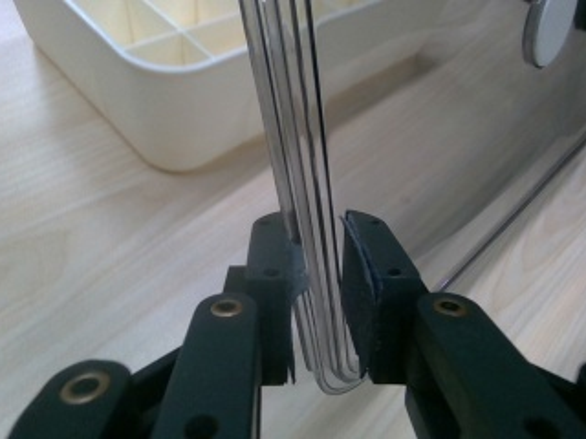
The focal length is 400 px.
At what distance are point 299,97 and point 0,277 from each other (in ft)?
0.60

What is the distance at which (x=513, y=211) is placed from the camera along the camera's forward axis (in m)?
0.27

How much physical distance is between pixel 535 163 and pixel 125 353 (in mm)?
310

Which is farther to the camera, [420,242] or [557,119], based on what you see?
[557,119]

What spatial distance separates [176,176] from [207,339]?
0.19m

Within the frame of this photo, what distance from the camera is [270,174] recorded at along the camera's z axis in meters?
0.25

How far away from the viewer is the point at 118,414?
5.2cm

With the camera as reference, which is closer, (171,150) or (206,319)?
(206,319)

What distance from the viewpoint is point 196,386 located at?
0.05m

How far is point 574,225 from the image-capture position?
27.7 cm

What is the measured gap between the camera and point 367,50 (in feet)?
0.93

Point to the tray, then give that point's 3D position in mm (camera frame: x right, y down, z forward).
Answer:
[165, 110], at (-61, -52, 188)

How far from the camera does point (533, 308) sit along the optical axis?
9.13 inches

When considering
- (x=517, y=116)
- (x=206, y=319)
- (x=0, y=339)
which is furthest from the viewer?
(x=517, y=116)

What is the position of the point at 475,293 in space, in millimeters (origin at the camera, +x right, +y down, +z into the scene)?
(103, 42, 229)

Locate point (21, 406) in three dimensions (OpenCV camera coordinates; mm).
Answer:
(-110, 76, 156)

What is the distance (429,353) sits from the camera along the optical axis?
0.218ft

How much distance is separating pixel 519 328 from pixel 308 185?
7.79 inches
